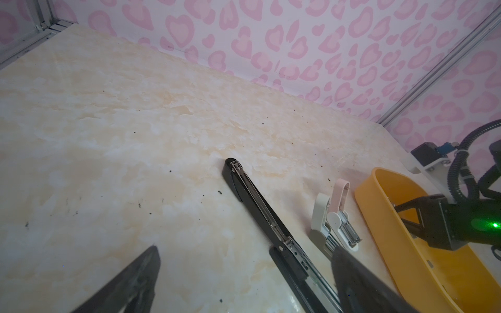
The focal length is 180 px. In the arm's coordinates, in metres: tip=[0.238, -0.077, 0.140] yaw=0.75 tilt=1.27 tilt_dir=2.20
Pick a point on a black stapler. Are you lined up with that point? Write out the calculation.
Black stapler: at (260, 211)
Where the gripper would land if lowered straight down: (194, 298)
Error right in the picture ≈ 0.070 m
Error up in the picture ≈ 0.092 m
Picture right, in the arm's axes = (cos(yaw), sin(yaw)) = (cos(0.75), sin(0.75)) = (0.732, 0.682)
Picture up, in the arm's axes = (-sin(yaw), cos(yaw)) = (-0.682, 0.732)
Move = error right * picture right + error up * picture up = 0.070 * (0.732, 0.682) + 0.092 * (-0.682, 0.732) = (-0.012, 0.115) m
Target = tip + move = (0.238, -0.077) + (-0.012, 0.115) = (0.226, 0.038) m
Length of the move = sqrt((-0.012)^2 + 0.115^2) = 0.116 m
Lined up (within 0.02 m)? 0.116 >= 0.02, so no
